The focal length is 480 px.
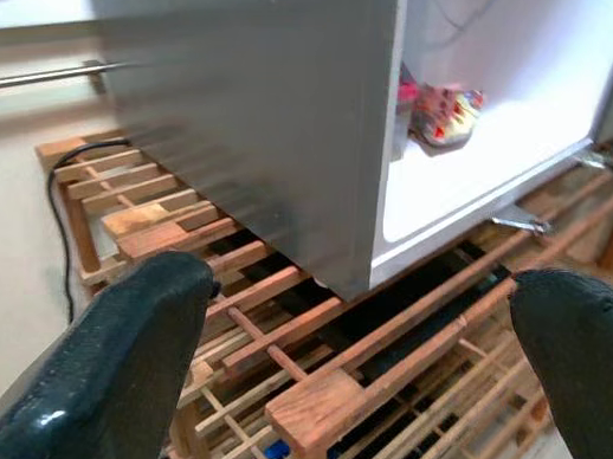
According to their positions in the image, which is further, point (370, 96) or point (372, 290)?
point (372, 290)

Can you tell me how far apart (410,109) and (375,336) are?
0.246 metres

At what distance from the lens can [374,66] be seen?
256 mm

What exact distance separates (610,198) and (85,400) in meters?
0.655

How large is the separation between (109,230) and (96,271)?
24.1 cm

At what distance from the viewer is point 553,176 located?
1.670ft

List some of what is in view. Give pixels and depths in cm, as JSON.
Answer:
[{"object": "colourful packet", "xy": [444, 115], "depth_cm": 49.7}]

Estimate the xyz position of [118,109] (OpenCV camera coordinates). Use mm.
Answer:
(-220, -141, 572)

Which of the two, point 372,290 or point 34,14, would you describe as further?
point 34,14

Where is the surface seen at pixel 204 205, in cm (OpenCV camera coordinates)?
(-9.9, -2.3, 46.9)

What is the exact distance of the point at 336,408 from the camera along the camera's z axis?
0.293 meters

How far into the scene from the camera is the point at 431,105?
494 mm

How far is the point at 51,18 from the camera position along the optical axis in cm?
53.1

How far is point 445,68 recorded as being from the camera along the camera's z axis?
0.584 m

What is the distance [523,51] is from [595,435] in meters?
0.561

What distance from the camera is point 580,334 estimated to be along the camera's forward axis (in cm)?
7.8

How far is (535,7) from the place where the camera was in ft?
1.682

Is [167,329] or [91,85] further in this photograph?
[91,85]
